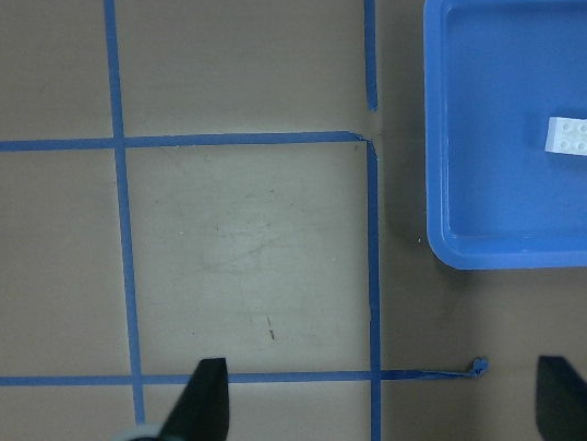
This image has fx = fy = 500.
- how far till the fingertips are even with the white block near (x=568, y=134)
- around 30.7 centimeters
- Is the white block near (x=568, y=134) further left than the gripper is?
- no
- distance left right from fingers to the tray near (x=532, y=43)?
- 16.2 centimeters to the right
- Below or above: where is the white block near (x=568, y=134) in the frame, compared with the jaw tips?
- above
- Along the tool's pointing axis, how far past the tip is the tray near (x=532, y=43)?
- around 32.5 centimeters
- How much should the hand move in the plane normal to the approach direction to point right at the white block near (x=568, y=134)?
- 19.1 centimeters to the right / 6.7 centimeters up
